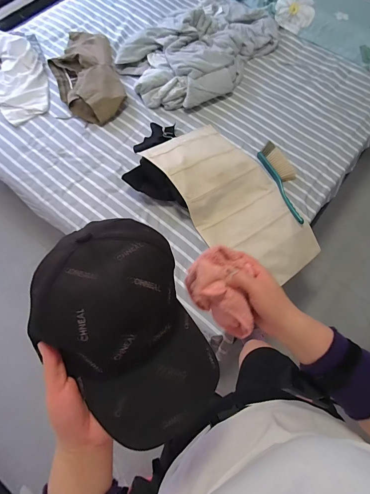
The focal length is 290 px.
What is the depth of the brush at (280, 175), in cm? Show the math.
Edge pixels: (260, 151), (304, 223)
Real size across the view: about 34.2 cm
Size in pixels = sqrt((304 - 260)^2 + (223 - 151)^2) = 84 px
Depth = focal length * real size / size in pixels = 290 * 34.2 / 84 = 118.1 cm
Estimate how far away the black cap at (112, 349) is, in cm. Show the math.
Edge pixels: (55, 245), (201, 412)
Real size across the view: about 24.4 cm
Size in pixels = sqrt((201 - 55)^2 + (412 - 245)^2) = 222 px
Depth = focal length * real size / size in pixels = 290 * 24.4 / 222 = 31.9 cm
